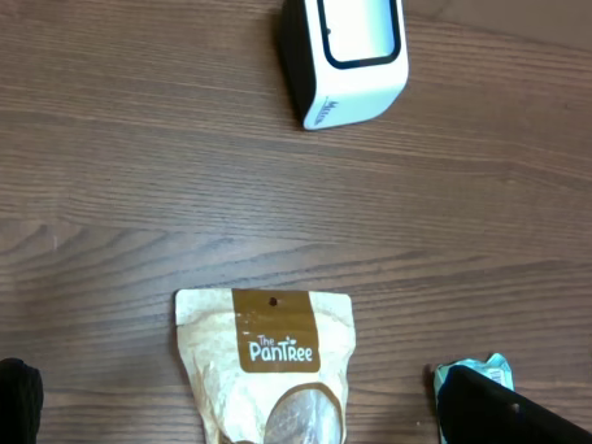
If the hand keeps moving straight where it points, how far until the fingertips are level with the brown PanTree snack pouch seen at column 265, row 339?
[A] 17.8 centimeters
[B] 26.7 centimeters
[C] 11.9 centimeters
-> [A]
distance left right from fingers to the brown PanTree snack pouch seen at column 265, row 339?
[A] right by 2.1 centimeters
[B] left by 2.1 centimeters
-> [A]
